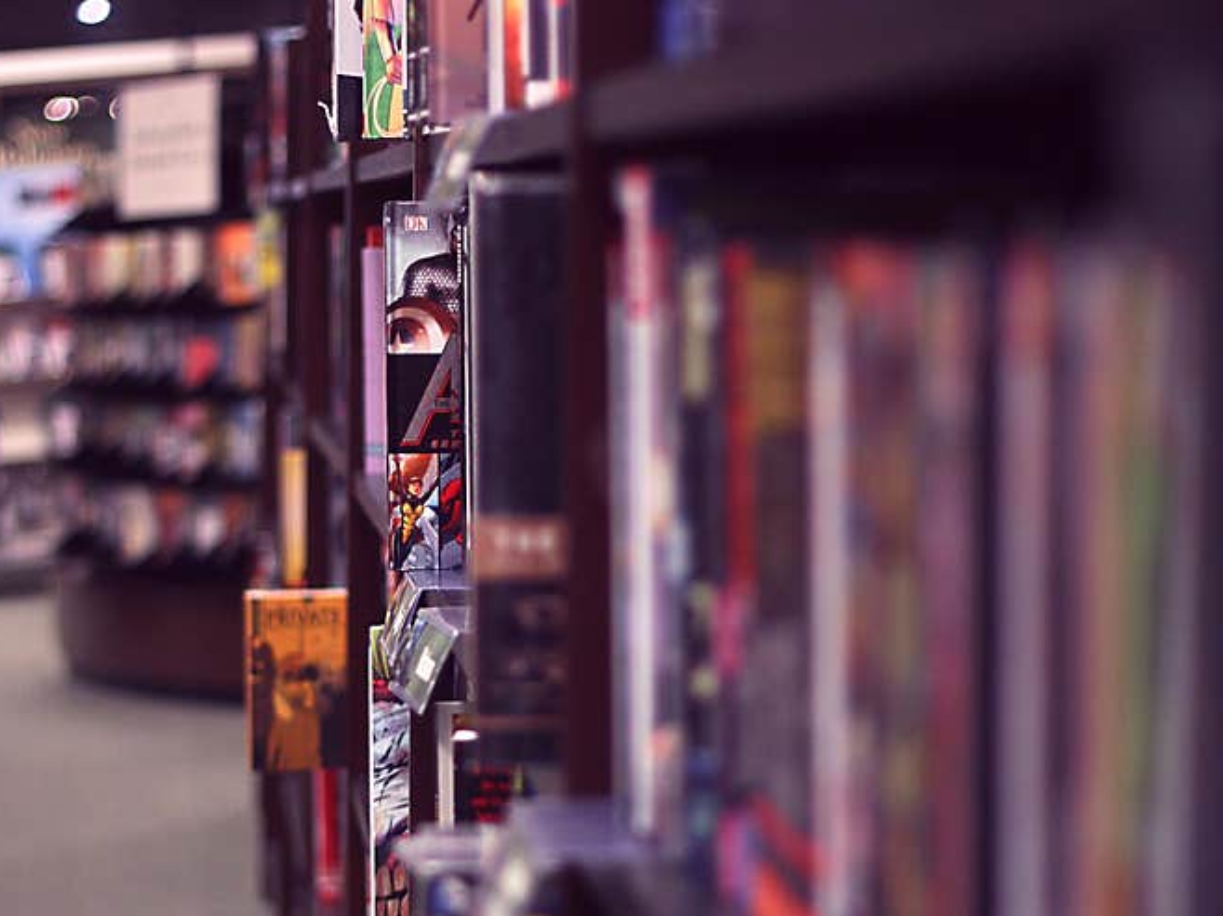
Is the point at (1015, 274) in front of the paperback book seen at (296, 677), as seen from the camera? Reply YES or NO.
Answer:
YES
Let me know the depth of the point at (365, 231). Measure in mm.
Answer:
3177
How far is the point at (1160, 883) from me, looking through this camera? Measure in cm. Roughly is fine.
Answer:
158
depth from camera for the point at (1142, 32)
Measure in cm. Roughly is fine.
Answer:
152
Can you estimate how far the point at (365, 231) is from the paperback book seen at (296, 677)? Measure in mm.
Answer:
479
